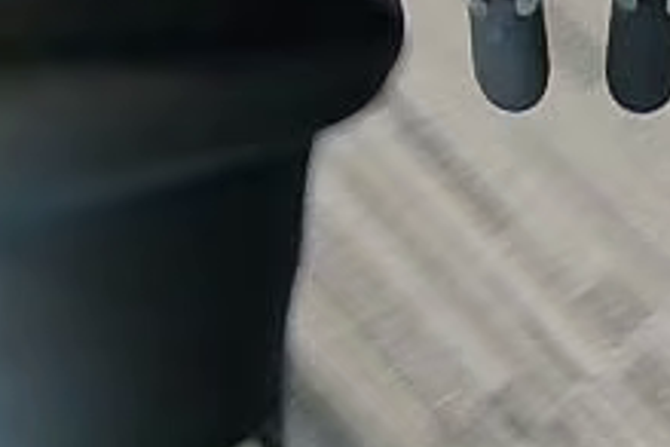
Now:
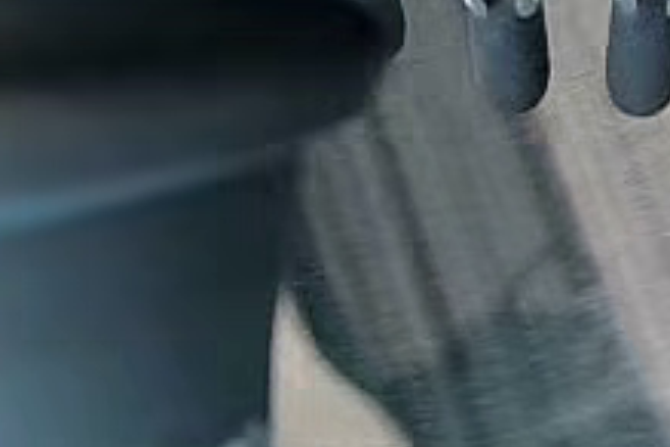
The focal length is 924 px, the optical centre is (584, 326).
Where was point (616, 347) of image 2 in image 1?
out of view
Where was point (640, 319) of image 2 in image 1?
out of view
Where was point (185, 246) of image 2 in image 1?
on the gripper
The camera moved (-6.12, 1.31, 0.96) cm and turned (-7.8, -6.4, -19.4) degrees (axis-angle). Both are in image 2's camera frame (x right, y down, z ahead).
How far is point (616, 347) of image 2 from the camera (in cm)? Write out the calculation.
Match in image 1: out of view, so can't triangulate
Depth by eye ~ 64.4 cm
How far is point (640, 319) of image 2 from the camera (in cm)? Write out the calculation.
Match in image 1: out of view, so can't triangulate
Depth by eye ~ 64.0 cm
